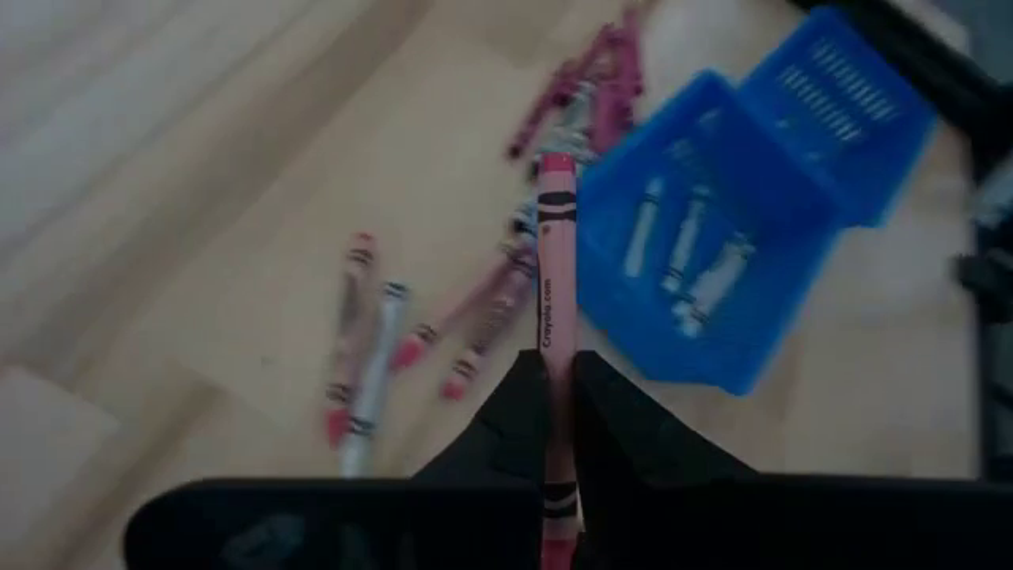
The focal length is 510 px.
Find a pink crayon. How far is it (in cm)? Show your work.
Pixel: (360, 258)
Opposite edges: (335, 446), (366, 234)
Size in pixels = √((366 − 335)² + (446 − 234)²) = 214 px
Physical size ≈ 9.5 cm
Depth = focal length × physical size ÷ size in pixels = 510 × 9.5 ÷ 214 = 22.6 cm
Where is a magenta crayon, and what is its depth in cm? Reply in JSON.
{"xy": [557, 181], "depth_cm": 10.4}
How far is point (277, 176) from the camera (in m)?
0.236
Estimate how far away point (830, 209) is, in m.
0.283
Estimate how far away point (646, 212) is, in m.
0.295
